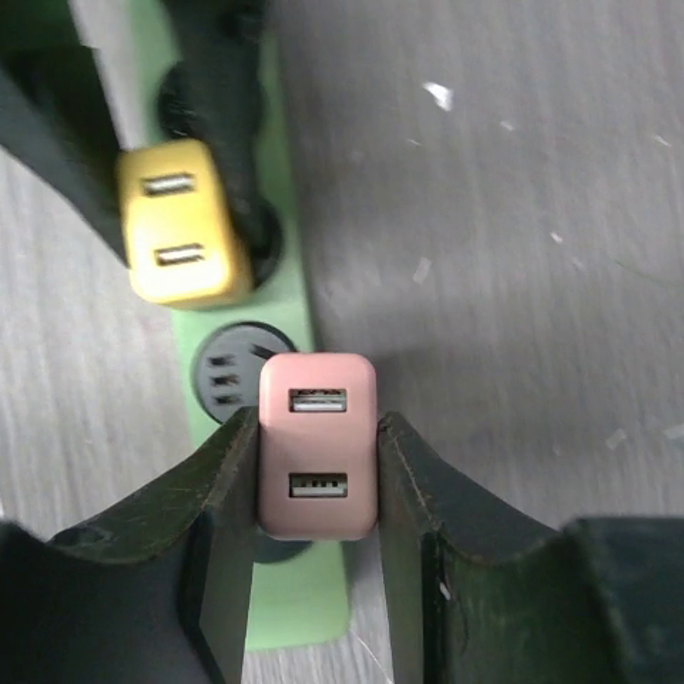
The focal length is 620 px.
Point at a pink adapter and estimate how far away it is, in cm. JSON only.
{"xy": [317, 488], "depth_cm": 13.0}
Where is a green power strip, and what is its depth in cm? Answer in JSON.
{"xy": [299, 587], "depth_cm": 20.3}
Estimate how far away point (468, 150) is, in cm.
22.5
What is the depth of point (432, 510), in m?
0.083
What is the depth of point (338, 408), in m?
0.132
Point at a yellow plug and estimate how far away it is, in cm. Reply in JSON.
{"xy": [187, 255], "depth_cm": 15.6}
